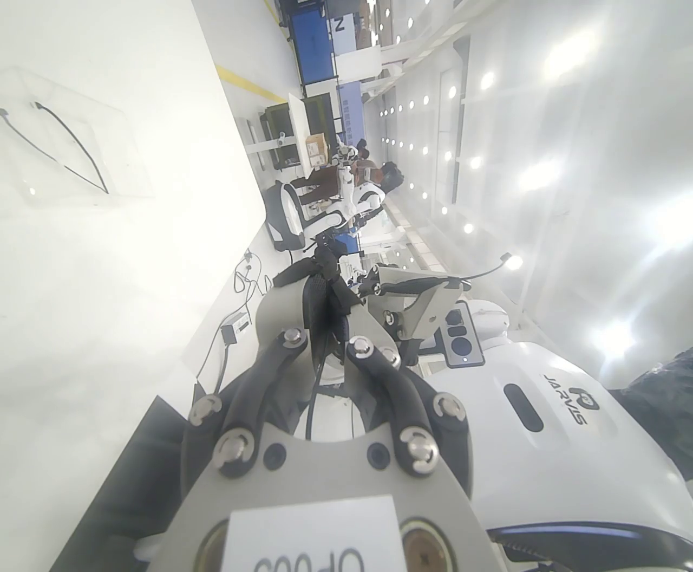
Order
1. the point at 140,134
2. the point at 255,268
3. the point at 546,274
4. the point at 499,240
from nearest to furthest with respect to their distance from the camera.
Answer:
the point at 140,134 → the point at 255,268 → the point at 546,274 → the point at 499,240

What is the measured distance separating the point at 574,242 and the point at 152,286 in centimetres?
477.5

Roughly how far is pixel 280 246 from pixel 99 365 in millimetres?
2465

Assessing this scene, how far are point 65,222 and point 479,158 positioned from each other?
5.87 m

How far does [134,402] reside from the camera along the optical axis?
27.2 centimetres

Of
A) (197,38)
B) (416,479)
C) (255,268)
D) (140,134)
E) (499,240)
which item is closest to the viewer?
(416,479)

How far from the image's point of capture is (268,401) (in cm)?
7.8

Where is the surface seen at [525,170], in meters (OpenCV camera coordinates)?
(3.073, -1.806, 3.856)

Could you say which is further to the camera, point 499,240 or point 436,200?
point 436,200

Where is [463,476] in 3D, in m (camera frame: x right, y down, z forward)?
(0.034, 0.050, 0.063)

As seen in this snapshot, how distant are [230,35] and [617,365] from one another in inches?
237.25

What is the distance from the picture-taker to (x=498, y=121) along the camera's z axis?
4169 millimetres

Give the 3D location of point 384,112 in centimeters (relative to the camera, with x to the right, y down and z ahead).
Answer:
(135.2, -451.7, 635.9)

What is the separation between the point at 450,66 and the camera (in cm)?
497.3

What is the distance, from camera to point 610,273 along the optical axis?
3075mm

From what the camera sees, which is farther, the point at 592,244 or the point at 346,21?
the point at 346,21

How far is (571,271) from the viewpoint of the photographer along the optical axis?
348.8cm

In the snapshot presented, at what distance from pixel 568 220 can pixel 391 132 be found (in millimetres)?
4695

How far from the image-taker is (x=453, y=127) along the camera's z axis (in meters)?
5.17

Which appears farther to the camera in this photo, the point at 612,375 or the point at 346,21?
the point at 346,21

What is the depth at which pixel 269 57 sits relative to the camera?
3705 millimetres

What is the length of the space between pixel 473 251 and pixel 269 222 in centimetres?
453.5

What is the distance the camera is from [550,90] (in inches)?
132.08
